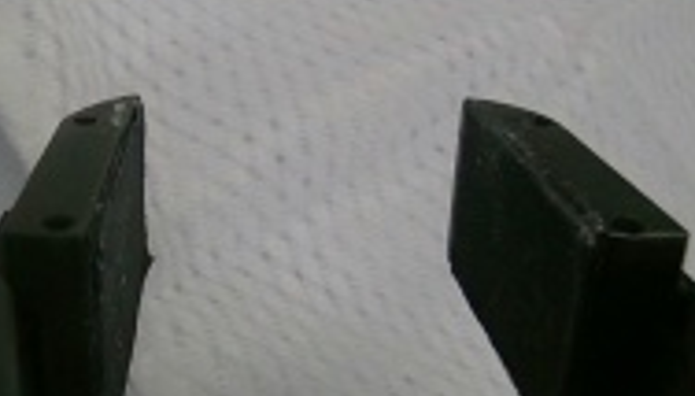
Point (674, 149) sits 22.9 cm from the camera.
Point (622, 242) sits 8.0 cm from the camera.
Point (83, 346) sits 7.6 cm from the camera.
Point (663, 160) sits 22.5 cm from the camera.
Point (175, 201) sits 15.6 cm from the camera.
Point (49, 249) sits 7.3 cm from the camera.
